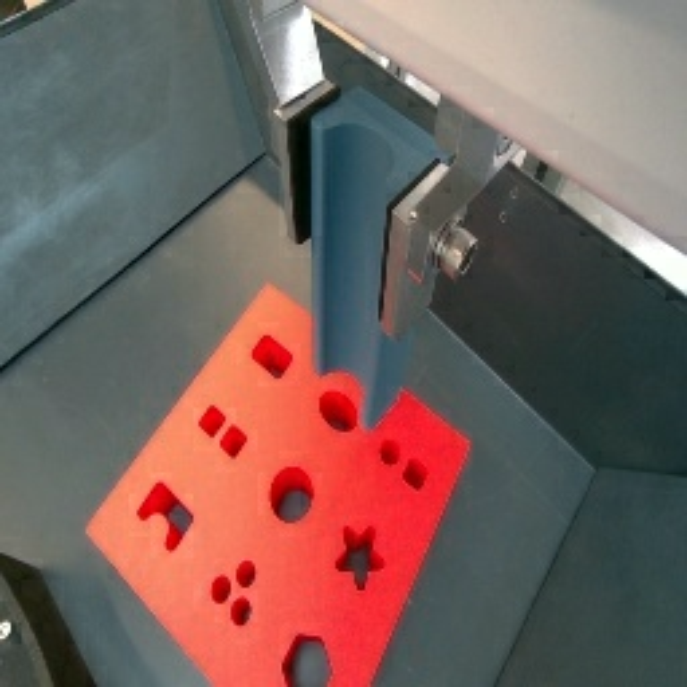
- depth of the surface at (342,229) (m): 0.16
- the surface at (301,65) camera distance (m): 0.13
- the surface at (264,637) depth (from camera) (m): 0.30
